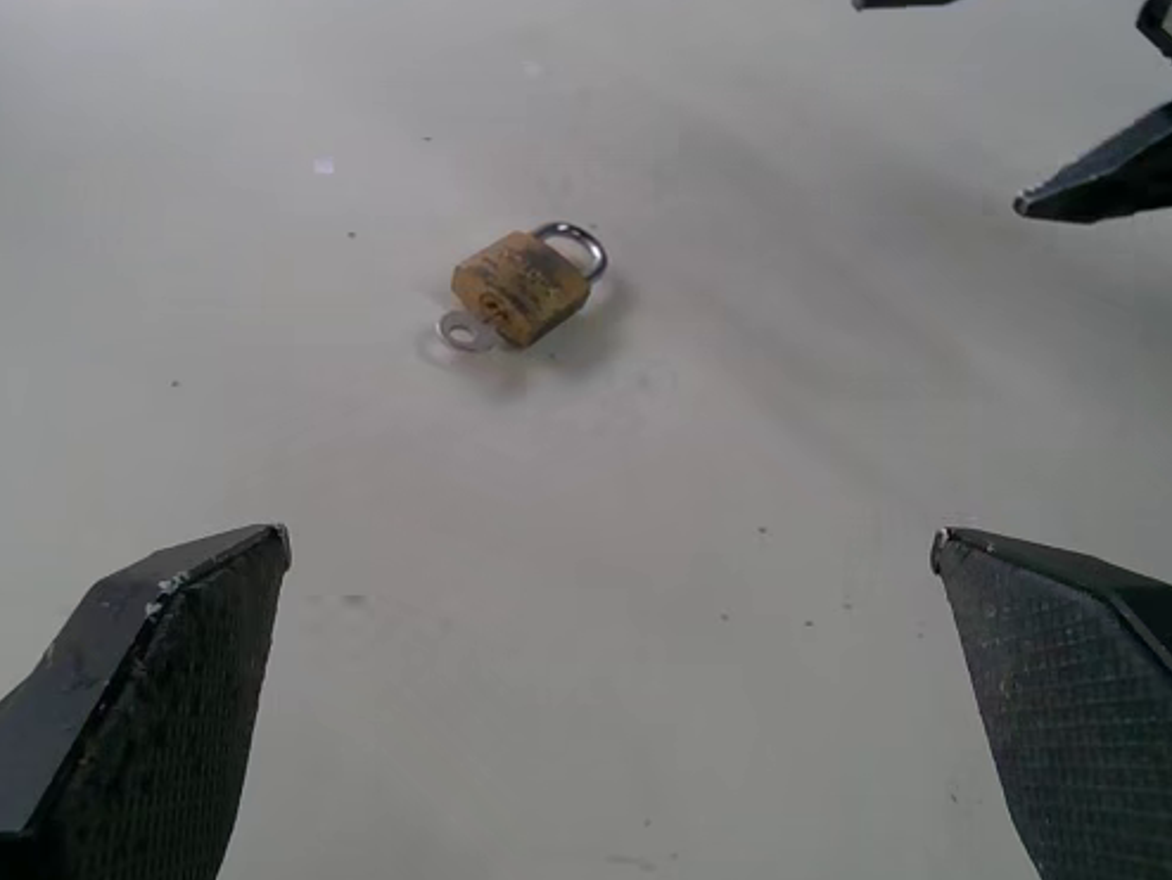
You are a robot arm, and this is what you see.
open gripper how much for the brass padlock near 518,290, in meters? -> 0.025 meters
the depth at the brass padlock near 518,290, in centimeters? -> 21.3 centimeters
